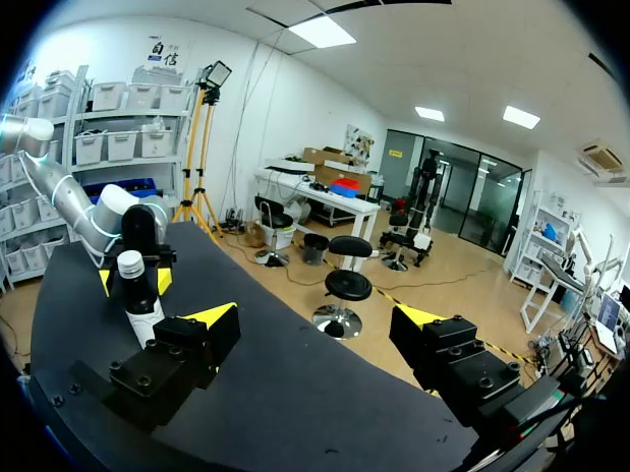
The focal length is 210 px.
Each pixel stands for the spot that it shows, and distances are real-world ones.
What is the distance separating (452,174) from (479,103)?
2.169 metres

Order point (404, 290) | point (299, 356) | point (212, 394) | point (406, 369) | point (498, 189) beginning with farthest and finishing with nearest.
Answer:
1. point (498, 189)
2. point (404, 290)
3. point (406, 369)
4. point (299, 356)
5. point (212, 394)

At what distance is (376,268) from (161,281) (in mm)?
2252

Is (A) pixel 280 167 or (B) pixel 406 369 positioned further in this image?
(A) pixel 280 167

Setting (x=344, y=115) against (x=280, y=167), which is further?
(x=344, y=115)

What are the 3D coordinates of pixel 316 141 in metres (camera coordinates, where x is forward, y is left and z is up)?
(3.140, -0.012, 1.476)

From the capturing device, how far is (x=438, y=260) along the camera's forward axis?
2698 mm

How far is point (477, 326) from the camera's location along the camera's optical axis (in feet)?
4.703

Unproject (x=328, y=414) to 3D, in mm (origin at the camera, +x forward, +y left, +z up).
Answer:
(244, -19, -273)

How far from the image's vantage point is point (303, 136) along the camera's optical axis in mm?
2936

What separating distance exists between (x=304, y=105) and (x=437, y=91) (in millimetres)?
1924

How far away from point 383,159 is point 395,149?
0.410 m

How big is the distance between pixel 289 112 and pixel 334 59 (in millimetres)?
984

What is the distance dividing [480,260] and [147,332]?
4.155m

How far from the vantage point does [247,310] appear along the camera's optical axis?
1.443 ft

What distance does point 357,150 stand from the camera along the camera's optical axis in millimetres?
3984

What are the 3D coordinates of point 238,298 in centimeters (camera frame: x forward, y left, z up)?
(47.2, 18.1, -14.8)

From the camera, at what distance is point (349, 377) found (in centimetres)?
31.6

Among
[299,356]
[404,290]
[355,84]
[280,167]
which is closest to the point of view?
[299,356]

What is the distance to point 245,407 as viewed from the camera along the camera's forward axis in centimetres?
23.3

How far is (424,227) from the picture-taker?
266.1 cm

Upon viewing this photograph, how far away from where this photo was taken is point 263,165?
2.673 m
